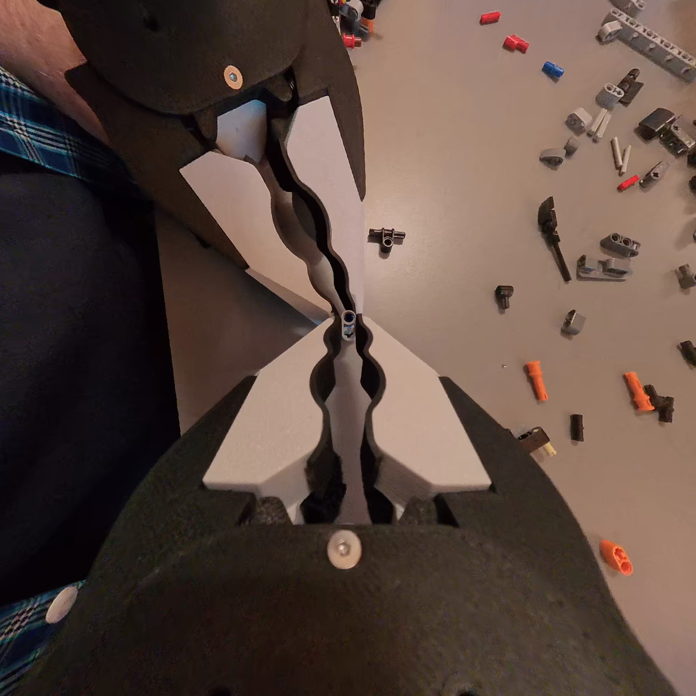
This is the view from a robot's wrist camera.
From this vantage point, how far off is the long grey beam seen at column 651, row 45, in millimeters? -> It's roughly 230 mm from the lens.
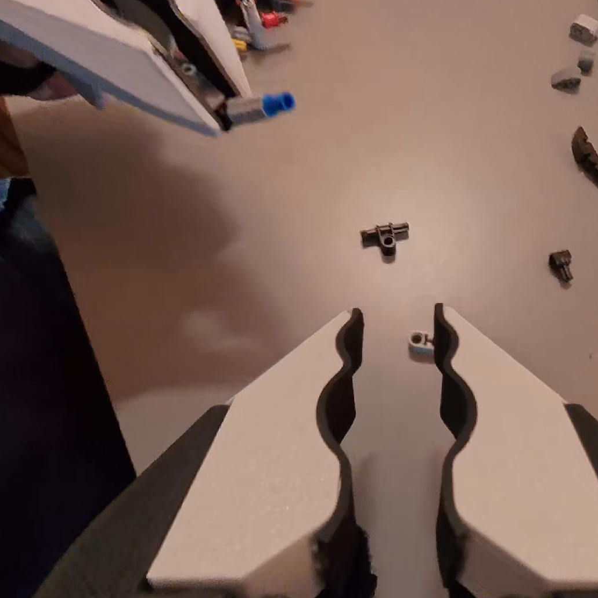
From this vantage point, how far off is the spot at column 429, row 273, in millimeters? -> It's roughly 222 mm from the lens.
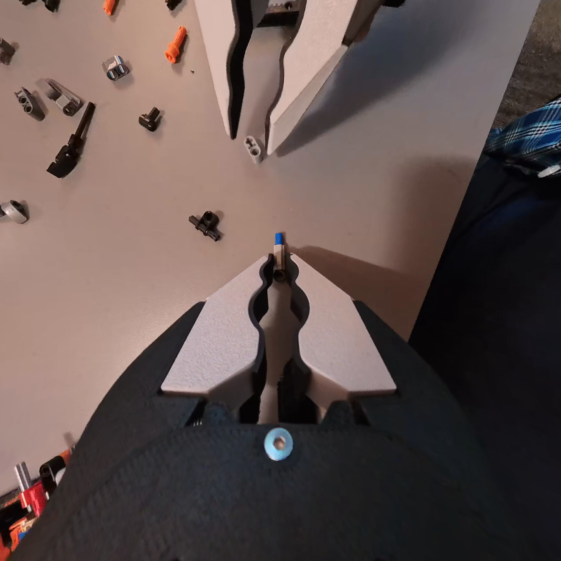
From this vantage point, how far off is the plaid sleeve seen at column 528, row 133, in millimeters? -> It's roughly 179 mm from the lens.
